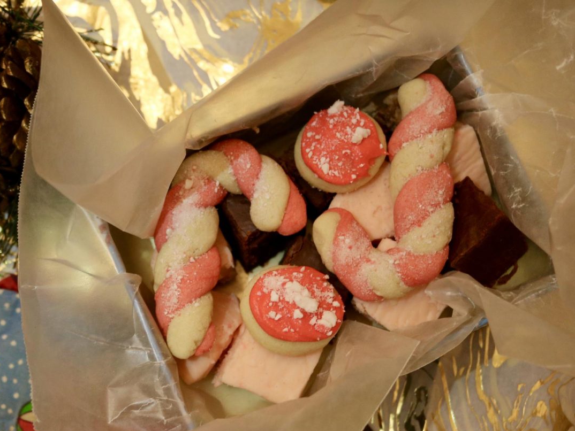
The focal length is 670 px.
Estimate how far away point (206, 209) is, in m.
0.269
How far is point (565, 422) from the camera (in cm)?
29.8
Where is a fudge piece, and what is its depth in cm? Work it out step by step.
Location: (483, 236)
Opposite edges: (463, 179), (497, 279)
Apparent size = √((497 − 463)² + (279 − 179)²) = 106 px
True size ≈ 4.3 cm
Distance = focal length × true size ÷ apparent size = 670 × 4.3 ÷ 106 = 27.2 cm
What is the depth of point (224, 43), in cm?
32.3
